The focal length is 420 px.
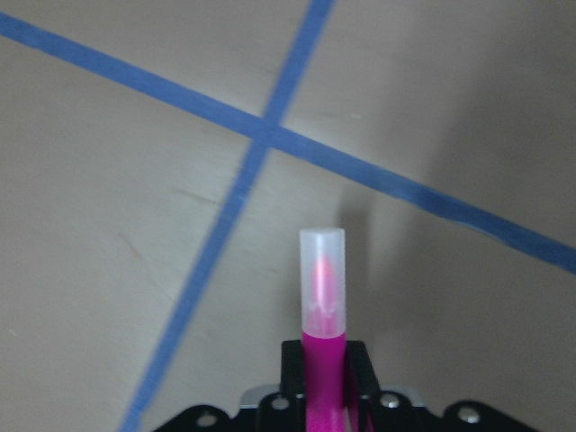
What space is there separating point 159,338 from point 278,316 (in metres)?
0.062

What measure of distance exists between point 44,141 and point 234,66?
0.330 feet

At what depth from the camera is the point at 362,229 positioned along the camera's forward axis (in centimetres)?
19.1

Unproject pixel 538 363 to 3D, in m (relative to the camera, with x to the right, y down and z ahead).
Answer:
(0.114, 0.067, 0.190)

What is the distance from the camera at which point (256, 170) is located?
0.631ft

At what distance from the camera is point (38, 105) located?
20.0 centimetres

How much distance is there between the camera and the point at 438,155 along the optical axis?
0.597ft

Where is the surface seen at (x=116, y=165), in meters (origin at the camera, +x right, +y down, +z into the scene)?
(-0.083, -0.025, 0.200)

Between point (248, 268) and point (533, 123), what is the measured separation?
140 millimetres

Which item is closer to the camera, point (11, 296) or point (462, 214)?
point (462, 214)

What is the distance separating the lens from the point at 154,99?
19.3 cm

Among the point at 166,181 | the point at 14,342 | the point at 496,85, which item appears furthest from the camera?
the point at 14,342

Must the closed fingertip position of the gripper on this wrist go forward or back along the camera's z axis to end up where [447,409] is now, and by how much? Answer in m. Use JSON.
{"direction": "back", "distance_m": 0.052}

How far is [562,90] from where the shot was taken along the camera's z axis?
17.3 cm

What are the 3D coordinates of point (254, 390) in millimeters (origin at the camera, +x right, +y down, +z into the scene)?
(-11, 51, 123)

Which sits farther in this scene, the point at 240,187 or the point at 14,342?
the point at 14,342

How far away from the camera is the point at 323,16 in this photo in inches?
7.10

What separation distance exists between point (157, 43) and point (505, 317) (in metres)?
0.201

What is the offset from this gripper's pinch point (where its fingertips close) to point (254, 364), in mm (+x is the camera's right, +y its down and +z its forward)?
(-30, 15, 46)

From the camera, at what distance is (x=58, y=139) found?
0.660 ft

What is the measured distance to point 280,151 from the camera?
0.623 feet

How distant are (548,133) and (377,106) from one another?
0.072 m

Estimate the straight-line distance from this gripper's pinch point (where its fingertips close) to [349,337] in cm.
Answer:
4.2

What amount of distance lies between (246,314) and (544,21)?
18.2cm

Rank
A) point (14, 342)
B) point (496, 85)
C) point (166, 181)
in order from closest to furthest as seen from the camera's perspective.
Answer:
point (496, 85), point (166, 181), point (14, 342)

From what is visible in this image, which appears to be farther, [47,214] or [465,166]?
[47,214]

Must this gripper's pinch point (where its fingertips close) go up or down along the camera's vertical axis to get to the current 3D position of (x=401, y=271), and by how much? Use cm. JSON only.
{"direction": "up", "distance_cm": 3.3}
